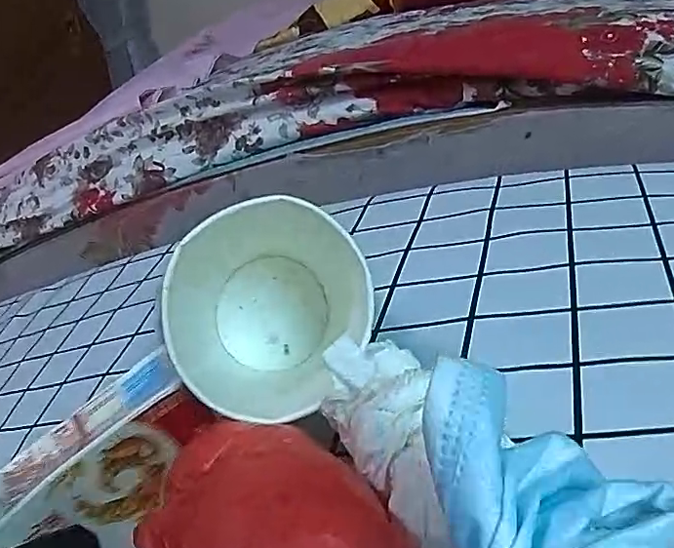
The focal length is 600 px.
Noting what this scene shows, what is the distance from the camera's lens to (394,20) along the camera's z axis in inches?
35.66

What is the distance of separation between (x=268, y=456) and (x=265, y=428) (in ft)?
0.067

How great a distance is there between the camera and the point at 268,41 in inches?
49.22

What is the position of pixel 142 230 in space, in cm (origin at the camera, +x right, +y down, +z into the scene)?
(-19.5, -5.2, 58.1)

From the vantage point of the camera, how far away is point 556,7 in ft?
2.073

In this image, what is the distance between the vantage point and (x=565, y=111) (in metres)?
0.421

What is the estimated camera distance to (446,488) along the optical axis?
0.346 ft

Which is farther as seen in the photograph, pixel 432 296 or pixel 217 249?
pixel 432 296

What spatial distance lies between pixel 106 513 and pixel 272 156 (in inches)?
14.20

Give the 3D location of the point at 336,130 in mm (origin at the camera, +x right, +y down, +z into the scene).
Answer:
(-6, -120, 493)

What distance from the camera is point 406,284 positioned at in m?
0.310

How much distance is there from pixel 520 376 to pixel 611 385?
35 millimetres

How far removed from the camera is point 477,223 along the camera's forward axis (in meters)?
0.345

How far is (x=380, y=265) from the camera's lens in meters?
0.337

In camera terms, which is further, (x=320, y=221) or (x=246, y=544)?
(x=320, y=221)

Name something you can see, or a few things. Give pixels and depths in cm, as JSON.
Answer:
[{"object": "floral cover", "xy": [657, 48], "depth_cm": 39.5}, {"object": "white tissue wad", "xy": [383, 410], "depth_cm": 16.9}, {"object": "crumpled blue face mask", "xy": [538, 526], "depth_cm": 10.1}]

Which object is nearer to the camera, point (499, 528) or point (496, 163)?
point (499, 528)

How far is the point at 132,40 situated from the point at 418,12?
1354 mm
